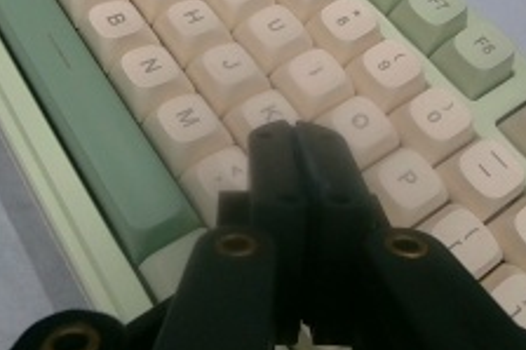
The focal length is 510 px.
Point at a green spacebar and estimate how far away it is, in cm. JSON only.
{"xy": [149, 212], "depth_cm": 11.5}
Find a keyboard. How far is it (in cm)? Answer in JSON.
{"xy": [179, 5], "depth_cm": 14.6}
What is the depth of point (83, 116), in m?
0.125
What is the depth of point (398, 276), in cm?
6.6
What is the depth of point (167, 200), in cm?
11.7
